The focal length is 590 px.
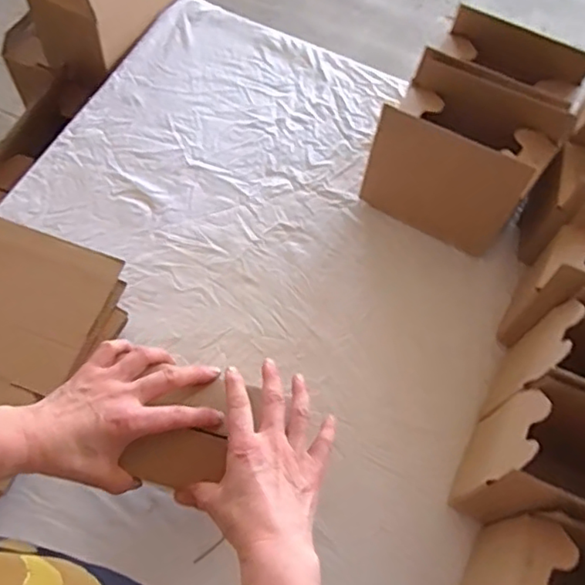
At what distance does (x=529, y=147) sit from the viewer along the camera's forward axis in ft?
2.359

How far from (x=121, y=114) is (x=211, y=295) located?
0.342m

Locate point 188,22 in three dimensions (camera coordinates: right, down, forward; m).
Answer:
(-0.175, -0.453, 0.987)

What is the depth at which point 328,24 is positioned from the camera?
2.090 metres

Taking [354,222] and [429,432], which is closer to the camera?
[429,432]

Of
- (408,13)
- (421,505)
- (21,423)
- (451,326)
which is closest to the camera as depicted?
(21,423)

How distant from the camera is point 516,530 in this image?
0.578 meters

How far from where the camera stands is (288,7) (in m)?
2.119

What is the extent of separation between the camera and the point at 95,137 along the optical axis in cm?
87.7

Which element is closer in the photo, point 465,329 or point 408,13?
point 465,329

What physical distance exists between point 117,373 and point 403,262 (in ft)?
1.424

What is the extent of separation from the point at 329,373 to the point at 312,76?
1.623 ft

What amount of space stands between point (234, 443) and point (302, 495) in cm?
6.8

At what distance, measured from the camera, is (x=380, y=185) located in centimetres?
79.8

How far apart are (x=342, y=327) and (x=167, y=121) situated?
0.424 metres

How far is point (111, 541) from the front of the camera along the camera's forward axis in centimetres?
64.4

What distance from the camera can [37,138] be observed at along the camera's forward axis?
0.941 m

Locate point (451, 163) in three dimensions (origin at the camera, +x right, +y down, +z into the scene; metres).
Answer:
(0.191, -0.156, 0.721)

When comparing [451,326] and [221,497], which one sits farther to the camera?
[451,326]

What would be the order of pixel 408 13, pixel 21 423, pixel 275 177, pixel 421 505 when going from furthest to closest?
pixel 408 13 → pixel 275 177 → pixel 421 505 → pixel 21 423

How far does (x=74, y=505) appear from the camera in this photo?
649 mm

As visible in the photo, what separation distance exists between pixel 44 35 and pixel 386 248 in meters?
0.656

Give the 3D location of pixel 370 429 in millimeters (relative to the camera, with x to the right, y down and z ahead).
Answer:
(92, 163, 712)
